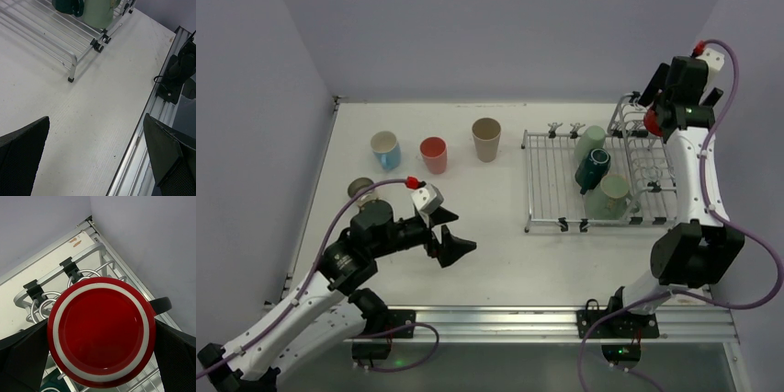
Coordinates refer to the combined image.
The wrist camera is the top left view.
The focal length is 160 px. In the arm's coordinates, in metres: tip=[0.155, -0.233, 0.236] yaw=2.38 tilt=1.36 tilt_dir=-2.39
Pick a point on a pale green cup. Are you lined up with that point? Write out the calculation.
Pale green cup: pixel (97, 12)
Spot straight below the gripper: (72, 160)
Error right in the picture ≈ 0.023 m
Error up in the picture ≈ 0.371 m
Picture right, in the arm's axes = (cos(yaw), sin(yaw)) = (cos(2.38), sin(2.38)) = (-0.724, 0.690)
Picture up, in the arm's axes = (-sin(yaw), cos(yaw)) = (-0.690, -0.724)
Move = error right × picture right + error up × picture up = 0.023 × (-0.724, 0.690) + 0.371 × (-0.690, -0.724) = (-0.273, -0.253) m
New position = tip + move = (0.155, -0.233) + (-0.273, -0.253) = (-0.118, -0.486) m
Length of the move = √((-0.273)² + (-0.253)²) = 0.372 m
Lined up (within 0.02 m)? 0.372 ≥ 0.02, so no
